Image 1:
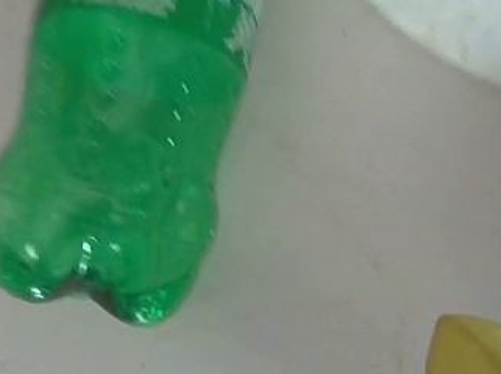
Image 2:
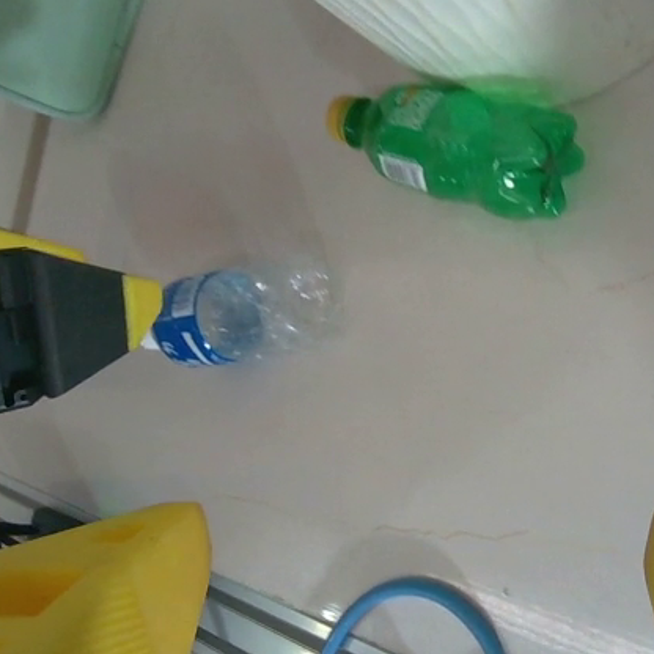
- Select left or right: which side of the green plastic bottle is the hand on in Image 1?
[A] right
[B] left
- [A]
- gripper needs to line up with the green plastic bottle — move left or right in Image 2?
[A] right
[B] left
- [A]
